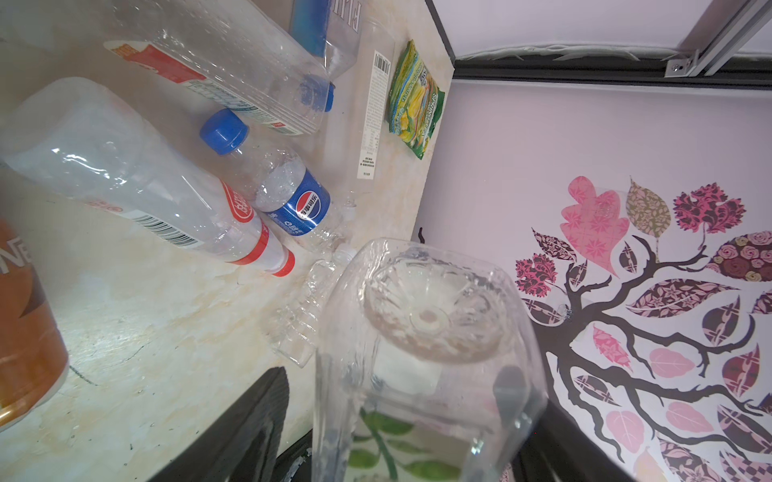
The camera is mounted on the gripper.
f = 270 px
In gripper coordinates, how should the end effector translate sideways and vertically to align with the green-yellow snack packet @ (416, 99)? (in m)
Right: 0.050 metres / up: 0.068 metres

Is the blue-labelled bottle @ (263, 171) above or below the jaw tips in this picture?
Above

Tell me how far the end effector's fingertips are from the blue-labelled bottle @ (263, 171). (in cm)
19.8 centimetres

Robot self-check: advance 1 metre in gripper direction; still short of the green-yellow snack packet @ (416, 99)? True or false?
False

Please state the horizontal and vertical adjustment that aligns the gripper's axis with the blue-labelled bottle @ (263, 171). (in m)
Left: 0.105 metres / up: 0.026 metres

